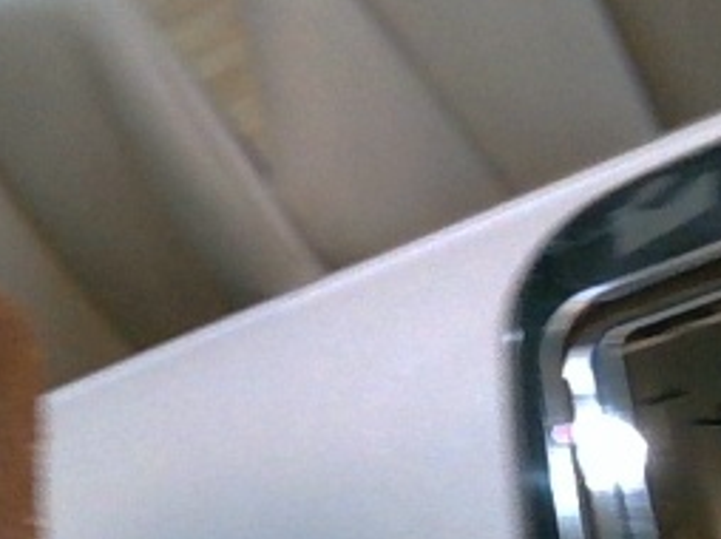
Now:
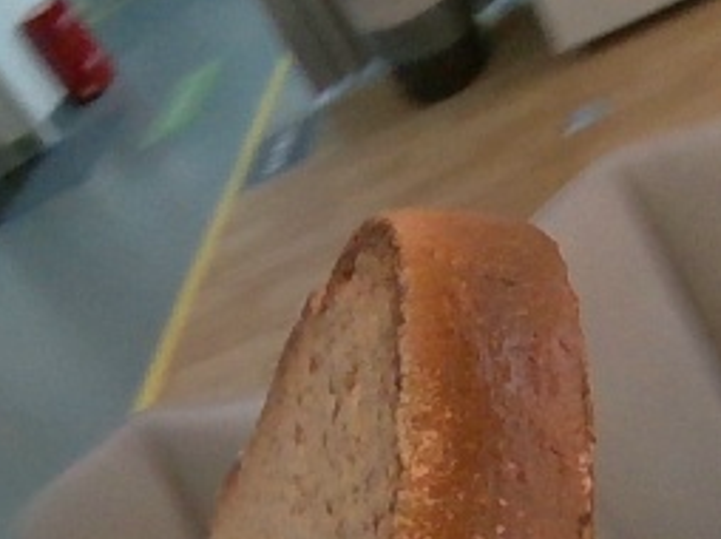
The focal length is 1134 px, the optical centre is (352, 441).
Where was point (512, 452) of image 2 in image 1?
moved
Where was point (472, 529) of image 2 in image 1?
moved
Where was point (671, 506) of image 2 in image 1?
[504, 62]
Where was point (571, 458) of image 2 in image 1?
moved
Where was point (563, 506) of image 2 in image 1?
moved
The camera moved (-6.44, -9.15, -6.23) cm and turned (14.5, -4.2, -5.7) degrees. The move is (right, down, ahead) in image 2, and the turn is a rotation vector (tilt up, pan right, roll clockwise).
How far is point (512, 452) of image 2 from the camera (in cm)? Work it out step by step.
In image 1: it moved, so can't triangulate
Estimated depth: about 9.3 cm
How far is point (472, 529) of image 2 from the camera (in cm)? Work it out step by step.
In image 1: it moved, so can't triangulate
Estimated depth: about 8.9 cm
